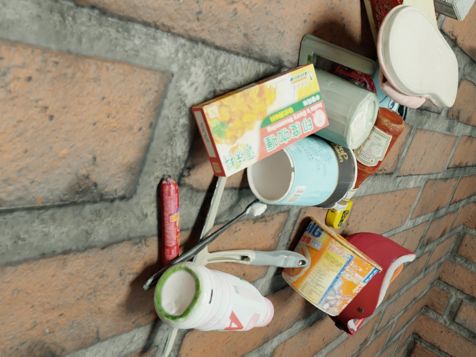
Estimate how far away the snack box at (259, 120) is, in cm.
55.8
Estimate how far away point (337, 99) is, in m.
0.602
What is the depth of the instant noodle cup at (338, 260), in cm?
86.5
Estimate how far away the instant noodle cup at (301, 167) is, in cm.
66.4
